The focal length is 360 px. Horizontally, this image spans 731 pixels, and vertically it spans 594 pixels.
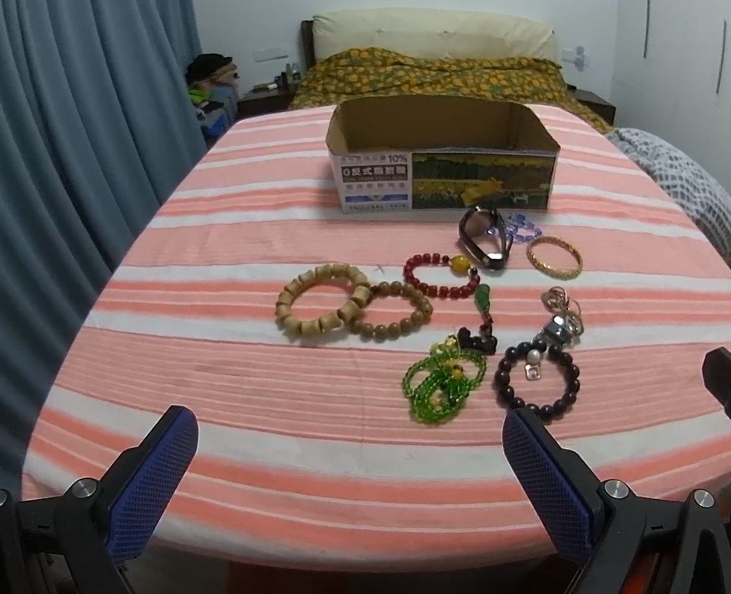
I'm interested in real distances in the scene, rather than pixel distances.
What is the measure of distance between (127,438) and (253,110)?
7.621ft

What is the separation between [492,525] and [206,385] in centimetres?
22.3

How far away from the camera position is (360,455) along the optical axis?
214 mm

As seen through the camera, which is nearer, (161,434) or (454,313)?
(161,434)

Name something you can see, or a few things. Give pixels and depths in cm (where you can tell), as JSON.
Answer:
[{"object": "striped table", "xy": [245, 447], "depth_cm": 22.0}, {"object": "open cardboard box", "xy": [443, 164], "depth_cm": 36.1}, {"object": "gold bangle", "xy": [554, 257]}]

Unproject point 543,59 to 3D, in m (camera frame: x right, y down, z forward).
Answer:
(1.142, -1.506, 1.755)

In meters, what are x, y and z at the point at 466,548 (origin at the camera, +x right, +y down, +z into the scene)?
(0.060, 0.143, 0.167)

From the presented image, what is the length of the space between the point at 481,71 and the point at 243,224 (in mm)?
2010

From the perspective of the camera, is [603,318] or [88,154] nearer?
[603,318]

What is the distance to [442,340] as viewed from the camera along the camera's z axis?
27.5 centimetres

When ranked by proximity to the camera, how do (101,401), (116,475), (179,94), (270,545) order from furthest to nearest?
(179,94) → (101,401) → (270,545) → (116,475)

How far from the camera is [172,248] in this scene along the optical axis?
391 mm

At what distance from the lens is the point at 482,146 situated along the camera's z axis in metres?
0.525

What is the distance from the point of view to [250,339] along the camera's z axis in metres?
0.287

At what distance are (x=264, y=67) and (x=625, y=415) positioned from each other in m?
2.628

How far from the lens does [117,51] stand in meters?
1.027

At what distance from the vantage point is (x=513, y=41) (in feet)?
5.684

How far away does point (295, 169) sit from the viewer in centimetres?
50.4
